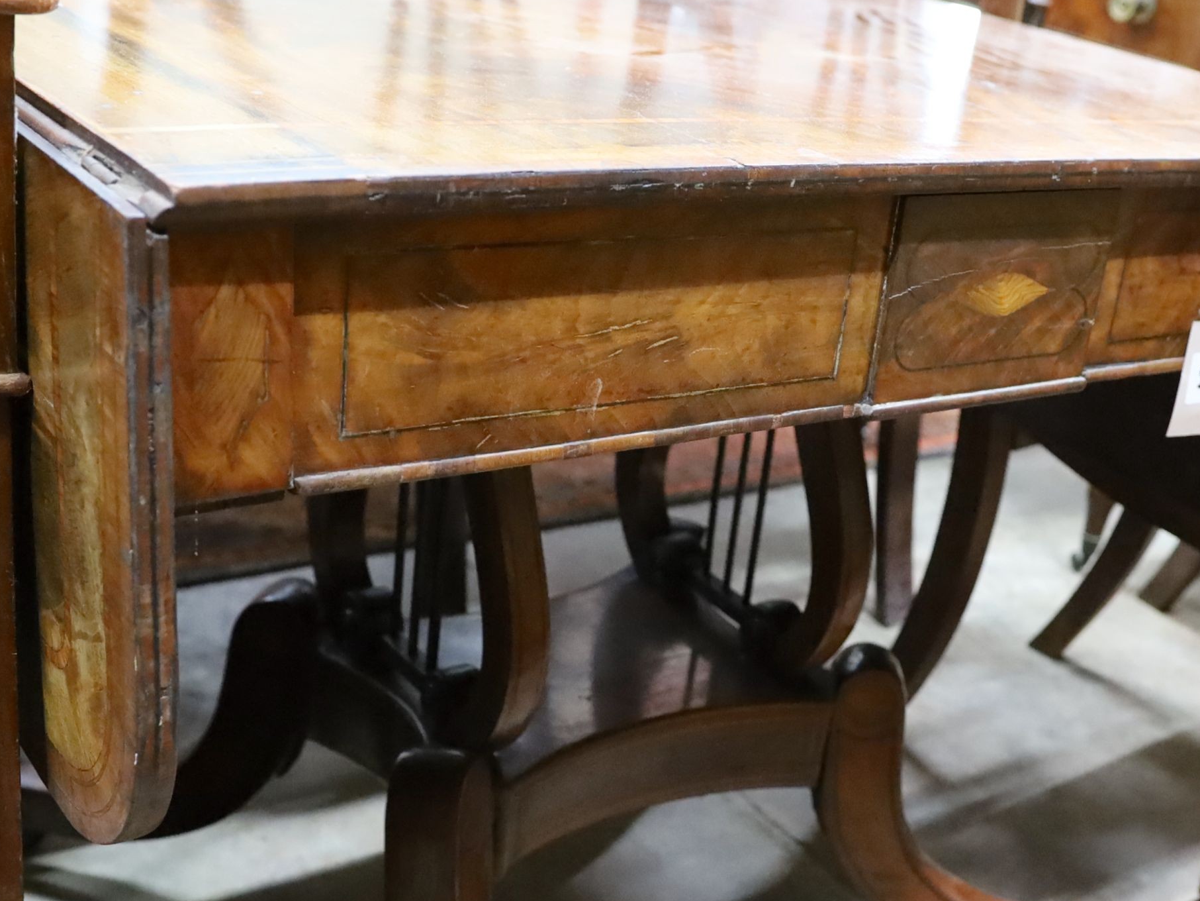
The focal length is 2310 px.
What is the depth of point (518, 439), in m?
1.182
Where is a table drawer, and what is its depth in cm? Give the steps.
Position in the image: (515, 328)
Edges: (175, 364), (872, 293)
Size in the image = √((872 − 175)² + (364 − 293)²) = 701 px
Physical size ≈ 35.2 cm
Depth = focal length × physical size ÷ size in the image = 2310 × 35.2 ÷ 701 = 116.0 cm
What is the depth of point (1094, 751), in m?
2.243
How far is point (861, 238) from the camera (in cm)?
125.0
